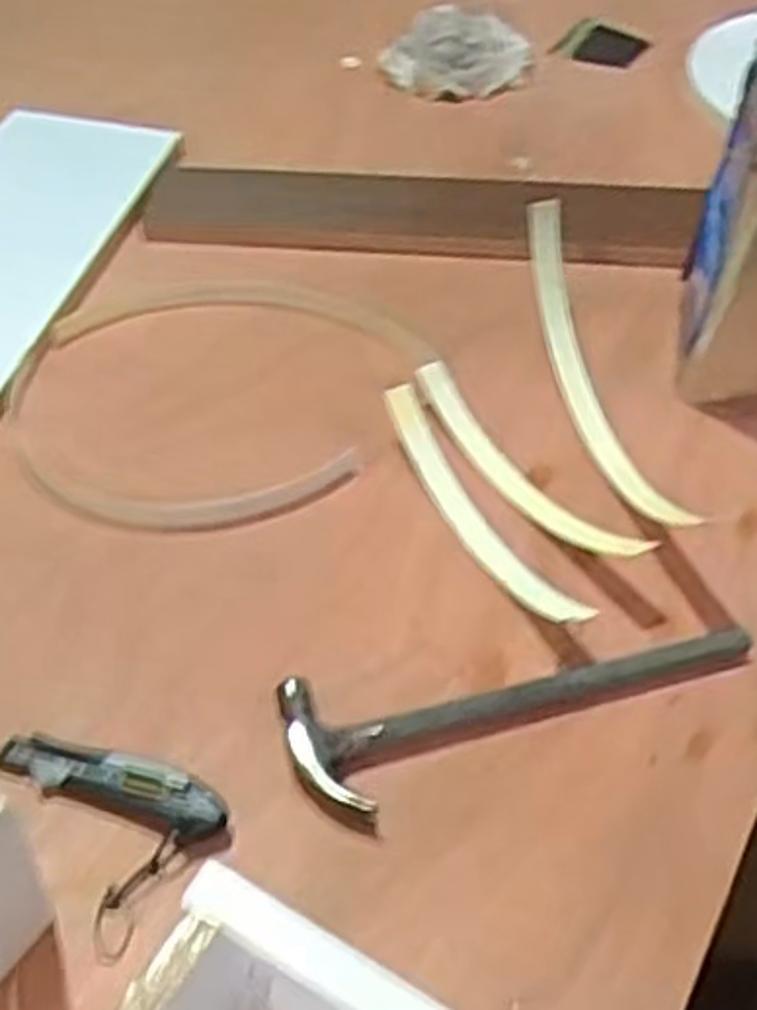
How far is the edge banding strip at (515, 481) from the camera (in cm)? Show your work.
Edge pixels: (415, 370), (634, 556)
Real span ≈ 21.6 cm
Apparent span = √((634 - 415)² + (556 - 370)²) = 287 px
Focal length ≈ 1150 px
Distance from the camera = focal length · real span / apparent span = 1150 · 21.6 / 287 = 86.6 cm
